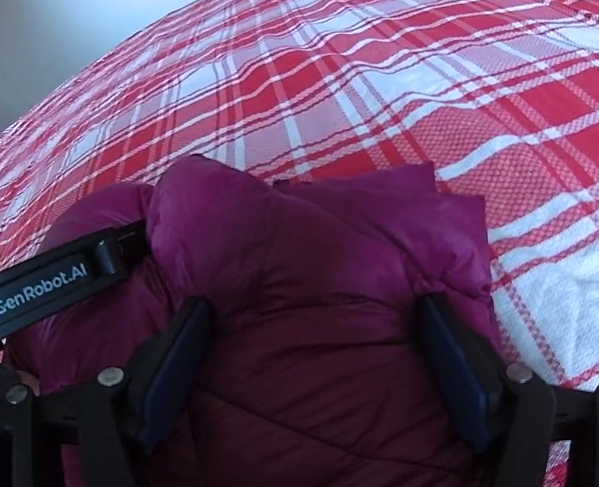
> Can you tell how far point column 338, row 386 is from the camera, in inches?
Roughly 3.9 inches.
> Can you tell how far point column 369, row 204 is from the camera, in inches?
Roughly 5.1 inches.
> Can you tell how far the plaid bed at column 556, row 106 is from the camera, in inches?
Roughly 6.2 inches.
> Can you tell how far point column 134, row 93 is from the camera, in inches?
Roughly 18.4 inches.
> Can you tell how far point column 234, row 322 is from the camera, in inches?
Roughly 4.6 inches.
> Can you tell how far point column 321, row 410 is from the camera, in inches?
Roughly 3.8 inches.
